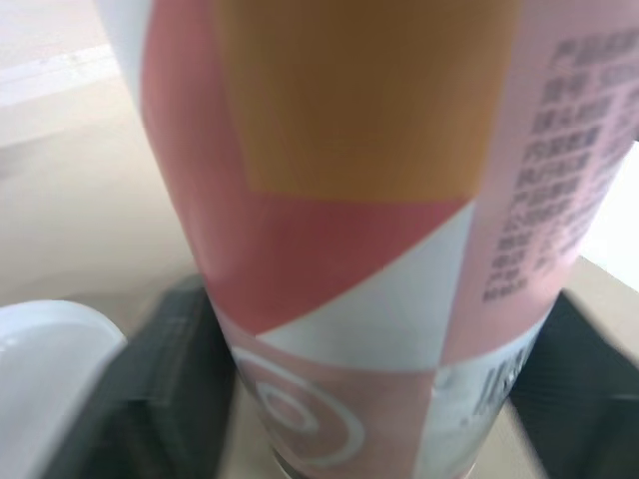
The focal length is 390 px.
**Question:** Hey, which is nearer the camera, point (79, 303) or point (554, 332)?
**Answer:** point (554, 332)

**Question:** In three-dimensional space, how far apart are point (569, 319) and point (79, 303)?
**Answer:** 11.0cm

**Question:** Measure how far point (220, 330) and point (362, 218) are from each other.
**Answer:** 4.0cm

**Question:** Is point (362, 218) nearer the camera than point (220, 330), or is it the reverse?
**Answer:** point (362, 218)

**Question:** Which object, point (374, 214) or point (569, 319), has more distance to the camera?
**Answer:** point (569, 319)

